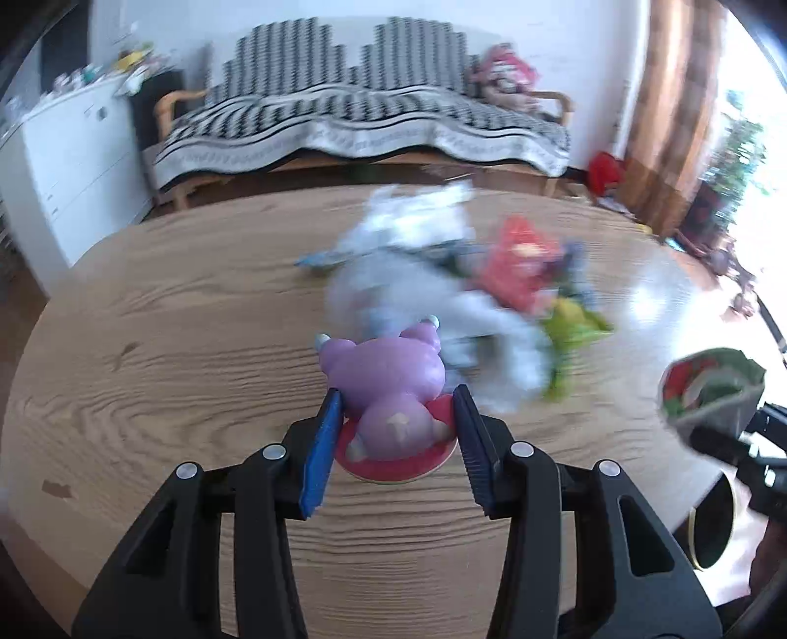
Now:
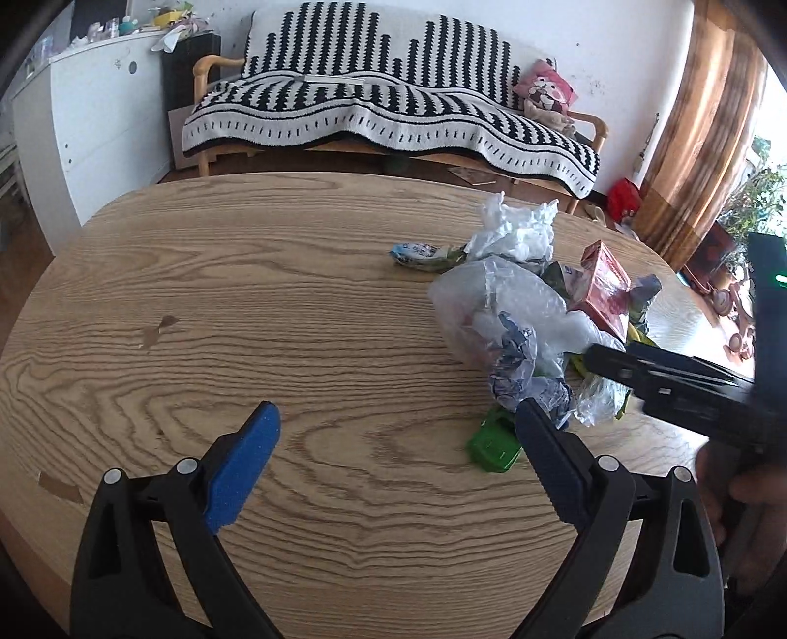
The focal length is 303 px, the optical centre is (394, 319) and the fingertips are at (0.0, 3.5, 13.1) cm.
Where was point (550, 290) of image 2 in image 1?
[438, 274]
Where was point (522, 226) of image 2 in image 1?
[407, 215]
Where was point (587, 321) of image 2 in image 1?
[477, 301]
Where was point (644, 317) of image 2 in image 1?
[582, 288]
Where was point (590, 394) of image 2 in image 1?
[498, 378]
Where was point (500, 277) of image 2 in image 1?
[375, 270]
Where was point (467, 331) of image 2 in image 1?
[352, 327]
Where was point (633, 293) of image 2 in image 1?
[559, 264]
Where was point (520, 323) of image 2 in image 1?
[397, 313]
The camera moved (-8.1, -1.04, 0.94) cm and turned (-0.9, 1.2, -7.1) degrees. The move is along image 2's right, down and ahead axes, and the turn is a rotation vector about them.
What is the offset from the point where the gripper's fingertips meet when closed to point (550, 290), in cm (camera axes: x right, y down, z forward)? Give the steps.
In image 1: (438, 274)
Lens distortion: too large to triangulate
Estimated depth ≈ 19.3 cm
Right of the camera ≈ 11.0 cm
Down from the camera ≈ -2.0 cm
Offset = (right, down, depth) − fingertips = (11.0, -2.0, 19.3) − (0.0, 3.5, 13.1) = (11.0, -5.5, 6.2) cm
Would the fingertips close on that exact spot? no
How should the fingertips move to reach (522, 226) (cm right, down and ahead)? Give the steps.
In image 1: (407, 215)
Lens distortion: too large to triangulate
Estimated depth ≈ 21.4 cm
Right of the camera ≈ 9.9 cm
Down from the camera ≈ -7.3 cm
Offset = (right, down, depth) − fingertips = (9.9, -7.3, 21.4) − (0.0, 3.5, 13.1) = (9.9, -10.8, 8.3) cm
Would the fingertips close on that exact spot? no
